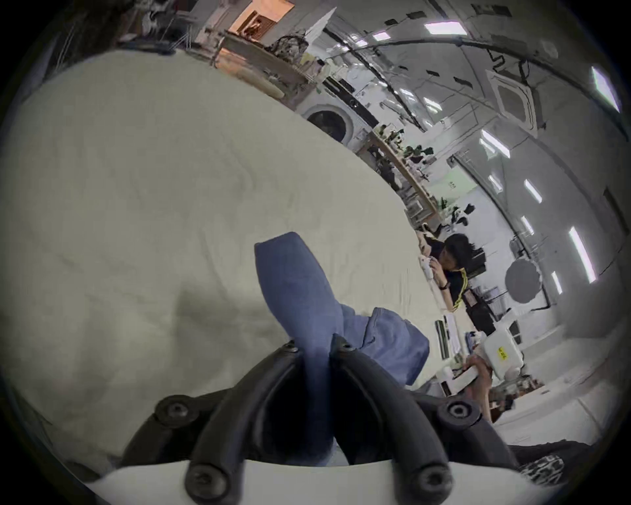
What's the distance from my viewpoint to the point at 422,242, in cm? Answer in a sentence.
Seen from the camera, the point at 422,242 lies at a depth of 102.9 cm.

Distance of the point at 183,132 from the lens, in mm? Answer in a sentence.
From the lens, the point at 183,132 is about 242 mm away.

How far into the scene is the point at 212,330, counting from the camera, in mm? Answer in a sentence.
The range from the camera to the point at 212,330 is 170 mm.

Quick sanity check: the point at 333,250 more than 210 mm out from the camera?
yes

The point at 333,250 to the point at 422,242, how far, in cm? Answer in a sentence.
The vector from the point at 333,250 to the point at 422,242 has a length of 89.4 cm.

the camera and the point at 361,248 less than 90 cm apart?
yes

